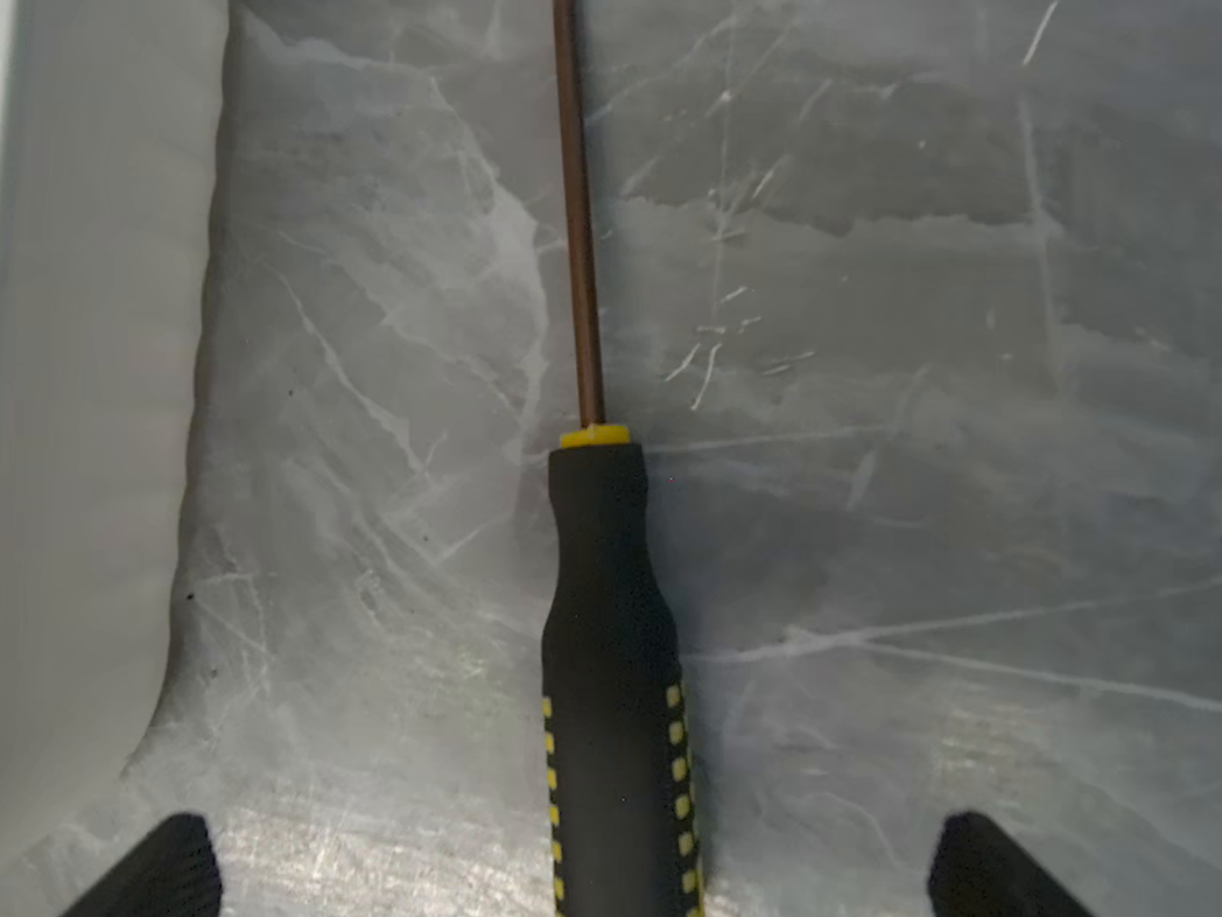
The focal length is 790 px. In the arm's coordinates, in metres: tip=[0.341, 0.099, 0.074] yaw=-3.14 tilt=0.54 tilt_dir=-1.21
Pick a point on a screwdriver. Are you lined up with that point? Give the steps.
Screwdriver: at (617, 732)
Going straight down, the gripper lands at: (628, 737)
Error right in the image ≈ -0.002 m
Error up in the image ≈ 0.001 m
Image right, in the arm's axes = (cos(yaw), sin(yaw)) = (cos(-3.14), sin(-3.14)) = (-1.000, -0.002)
Image up, in the arm's axes = (-sin(yaw), cos(yaw)) = (0.002, -1.000)
Move = error right · image right + error up · image up = -0.002 · (-1.000, -0.002) + 0.001 · (0.002, -1.000) = (0.002, -0.001) m
Target = tip + move = (0.341, 0.099) + (0.002, -0.001) = (0.343, 0.098) m
Distance to move = √(0.002² + (-0.001)²) = 0.002 m
Lined up (within 0.02 m)? 0.002 < 0.02, so yes
